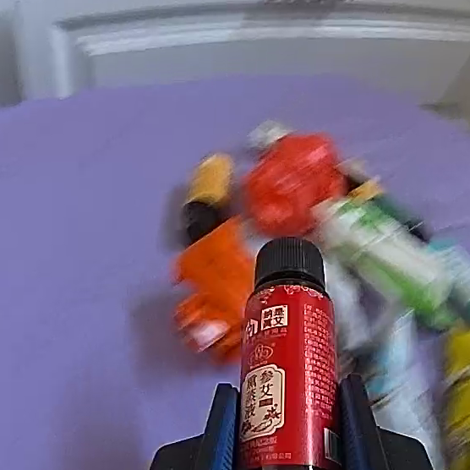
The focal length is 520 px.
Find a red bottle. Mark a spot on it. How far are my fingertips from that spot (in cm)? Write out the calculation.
Where the fingertips would meet: pixel (286, 405), depth ~ 13.1 cm
Red bottle: pixel (287, 463), depth ~ 9.7 cm
Forward = object depth - fingertip depth = 9.7 - 13.1 = -3.4 cm
Right of the fingertips ~ 0.0 cm
Down from the fingertips ~ 0.3 cm
Straight-line distance = sqrt(forward**2 + right**2 + down**2) = sqrt((-3.4)**2 + 0.0**2 + 0.3**2) = 3.4 cm
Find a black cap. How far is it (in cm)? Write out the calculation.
Pixel: (287, 257)
Edges: (256, 261), (323, 266)
Span in pixels = sqrt((323 - 256)**2 + (266 - 261)**2) = 67 px
True span ~ 1.8 cm
Depth = focal length * true span / span in pixels = 520 * 1.8 / 67 = 14.0 cm
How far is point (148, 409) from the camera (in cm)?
18.6
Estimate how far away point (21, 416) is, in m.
0.176
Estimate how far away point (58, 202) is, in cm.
30.0
